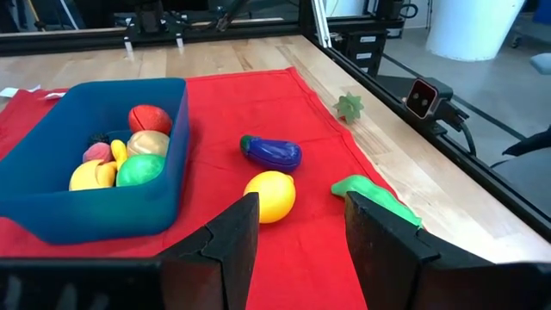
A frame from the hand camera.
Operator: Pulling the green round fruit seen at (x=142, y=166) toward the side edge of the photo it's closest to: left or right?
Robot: left
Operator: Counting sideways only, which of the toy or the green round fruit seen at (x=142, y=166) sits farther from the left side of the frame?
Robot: the toy
